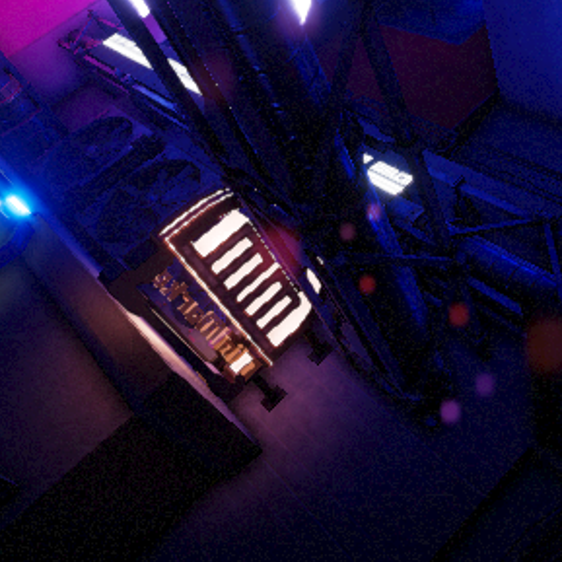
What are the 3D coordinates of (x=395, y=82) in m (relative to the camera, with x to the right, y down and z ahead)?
(1.56, -2.63, 8.19)

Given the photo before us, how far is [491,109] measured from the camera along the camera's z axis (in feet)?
93.6

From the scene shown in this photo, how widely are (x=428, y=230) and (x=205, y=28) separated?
7598mm

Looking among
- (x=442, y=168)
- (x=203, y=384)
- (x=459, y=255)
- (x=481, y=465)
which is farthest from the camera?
(x=442, y=168)

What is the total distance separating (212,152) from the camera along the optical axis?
32.1 feet

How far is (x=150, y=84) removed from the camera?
22.6m

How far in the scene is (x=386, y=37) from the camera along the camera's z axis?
35343 mm

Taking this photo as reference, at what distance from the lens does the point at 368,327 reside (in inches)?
396

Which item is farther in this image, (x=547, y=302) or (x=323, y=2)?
(x=323, y=2)

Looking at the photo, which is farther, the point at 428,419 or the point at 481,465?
the point at 428,419

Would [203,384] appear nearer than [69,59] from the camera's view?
Yes

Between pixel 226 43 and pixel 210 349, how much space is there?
8.55m

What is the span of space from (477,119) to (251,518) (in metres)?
22.1

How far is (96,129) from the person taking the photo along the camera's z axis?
26142 mm

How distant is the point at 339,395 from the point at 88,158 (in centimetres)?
1506

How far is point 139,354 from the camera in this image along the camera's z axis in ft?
40.5

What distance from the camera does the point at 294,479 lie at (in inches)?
513

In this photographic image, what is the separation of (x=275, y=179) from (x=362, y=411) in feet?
22.7

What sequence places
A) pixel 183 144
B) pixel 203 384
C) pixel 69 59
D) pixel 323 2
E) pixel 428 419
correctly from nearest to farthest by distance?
1. pixel 428 419
2. pixel 203 384
3. pixel 183 144
4. pixel 69 59
5. pixel 323 2

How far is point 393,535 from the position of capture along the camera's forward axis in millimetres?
11287

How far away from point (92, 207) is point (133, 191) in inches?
53.1

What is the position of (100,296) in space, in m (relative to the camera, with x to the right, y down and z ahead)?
(-3.60, 0.35, 14.04)

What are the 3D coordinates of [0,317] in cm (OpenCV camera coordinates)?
(-615, 88, 1579)
